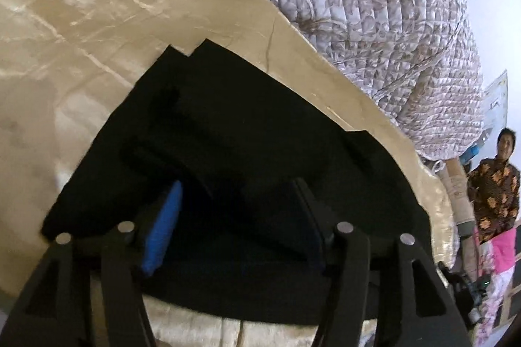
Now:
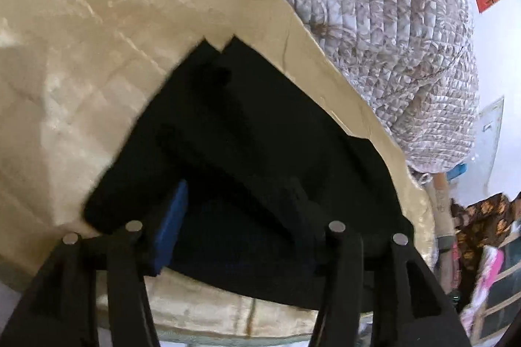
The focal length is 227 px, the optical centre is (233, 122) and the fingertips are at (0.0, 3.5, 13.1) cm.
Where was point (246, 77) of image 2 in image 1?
[221, 80]
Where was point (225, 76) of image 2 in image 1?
[196, 81]
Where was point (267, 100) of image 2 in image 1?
[247, 104]
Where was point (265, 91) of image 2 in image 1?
[244, 94]
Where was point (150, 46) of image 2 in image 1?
[114, 59]
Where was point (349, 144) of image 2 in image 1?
[349, 140]
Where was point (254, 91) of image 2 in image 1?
[231, 95]
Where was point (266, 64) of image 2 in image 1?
[245, 65]
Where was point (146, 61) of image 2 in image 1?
[110, 75]
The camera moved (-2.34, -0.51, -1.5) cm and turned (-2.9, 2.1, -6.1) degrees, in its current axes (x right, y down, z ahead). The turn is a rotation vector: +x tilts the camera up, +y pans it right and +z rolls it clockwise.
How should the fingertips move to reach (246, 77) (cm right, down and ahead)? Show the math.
In image 1: (221, 80)
Lens distortion: small
Corrected for the turn = (221, 80) rotated by (2.9, -2.1, 6.1) degrees = (218, 66)
Shift in x = 218 - 246 = -28 px
Pixels from centre = 218 - 233 = -15 px
Depth = (focal length * move right - pixels from centre * move ahead) / shift = (227 * (-2.34) - (-15) * (-1.5)) / (-28) = (-531.18 - 22.5) / (-28) = -553.68 / (-28) = 19.8 cm
Right of the camera = (x - centre x) * depth / focal length = (246 - 233) * 19.8 / 227 = 1.1 cm
Down from the camera = (y - centre y) * depth / focal length = (77 - 122) * 19.8 / 227 = -3.9 cm
From the fingertips = (right, down, depth) - fingertips = (1.1, -3.9, 19.8) - (0.0, 3.5, 13.1) = (1.1, -7.4, 6.7) cm
Between the fingers? no
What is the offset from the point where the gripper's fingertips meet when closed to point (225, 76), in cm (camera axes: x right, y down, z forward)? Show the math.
In image 1: (196, 81)
Lens distortion: small
Corrected for the turn = (196, 81) rotated by (2.9, -2.1, 6.1) degrees = (192, 65)
Shift in x = 192 - 225 = -33 px
Pixels from centre = 192 - 233 = -41 px
Depth = (focal length * move right - pixels from centre * move ahead) / shift = (227 * (-2.34) - (-41) * (-1.5)) / (-33) = (-531.18 - 61.5) / (-33) = -592.68 / (-33) = 18.0 cm
Right of the camera = (x - centre x) * depth / focal length = (225 - 233) * 18.0 / 227 = -0.6 cm
Down from the camera = (y - centre y) * depth / focal length = (76 - 122) * 18.0 / 227 = -3.6 cm
From the fingertips = (right, down, depth) - fingertips = (-0.6, -3.6, 18.0) - (0.0, 3.5, 13.1) = (-0.6, -7.1, 4.9) cm
Between the fingers? no
